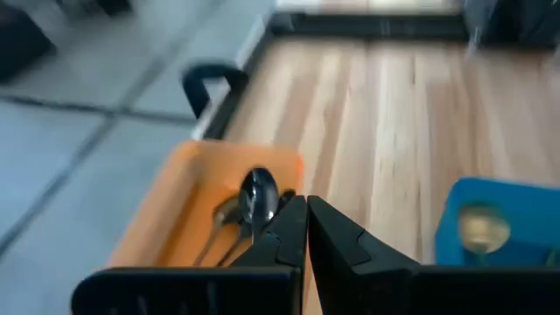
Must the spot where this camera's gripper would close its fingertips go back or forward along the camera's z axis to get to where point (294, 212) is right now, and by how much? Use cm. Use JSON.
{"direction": "back", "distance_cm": 2.2}

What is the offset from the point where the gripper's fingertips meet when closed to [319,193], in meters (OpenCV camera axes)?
(0.029, 0.016, 0.186)

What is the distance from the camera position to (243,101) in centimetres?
39.6

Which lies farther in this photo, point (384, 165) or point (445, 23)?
point (445, 23)

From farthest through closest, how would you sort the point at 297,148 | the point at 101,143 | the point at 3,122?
the point at 3,122
the point at 101,143
the point at 297,148

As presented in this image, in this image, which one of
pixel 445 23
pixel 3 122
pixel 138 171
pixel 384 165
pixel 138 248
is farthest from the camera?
pixel 3 122

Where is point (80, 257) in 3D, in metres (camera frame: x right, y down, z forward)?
(-0.895, 0.434, 1.242)

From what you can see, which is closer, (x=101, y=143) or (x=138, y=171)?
(x=138, y=171)

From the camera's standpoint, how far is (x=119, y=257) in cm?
21.7

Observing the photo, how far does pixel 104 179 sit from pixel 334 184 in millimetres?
1577

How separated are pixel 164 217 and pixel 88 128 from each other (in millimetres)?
1916

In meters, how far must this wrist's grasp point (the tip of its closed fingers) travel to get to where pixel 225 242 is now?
0.184

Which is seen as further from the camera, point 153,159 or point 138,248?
point 153,159

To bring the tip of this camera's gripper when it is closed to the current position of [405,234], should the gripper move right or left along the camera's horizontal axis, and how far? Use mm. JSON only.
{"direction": "right", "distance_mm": 103}

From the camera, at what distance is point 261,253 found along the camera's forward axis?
0.202ft

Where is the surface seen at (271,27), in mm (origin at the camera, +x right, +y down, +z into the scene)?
(-18, -228, 487)

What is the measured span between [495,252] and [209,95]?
0.366 m

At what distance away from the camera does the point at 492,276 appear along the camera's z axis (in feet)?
0.113

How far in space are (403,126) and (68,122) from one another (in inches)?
85.78

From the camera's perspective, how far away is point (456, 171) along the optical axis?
11.44 inches

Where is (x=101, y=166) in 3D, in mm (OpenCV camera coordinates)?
(-1014, 38, 1574)

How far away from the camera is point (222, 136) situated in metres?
0.360

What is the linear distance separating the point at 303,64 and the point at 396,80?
0.456 feet

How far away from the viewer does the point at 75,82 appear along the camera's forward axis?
2.147m

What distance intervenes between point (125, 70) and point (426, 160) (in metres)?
2.415

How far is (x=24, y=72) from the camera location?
2331mm

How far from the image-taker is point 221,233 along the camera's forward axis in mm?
277
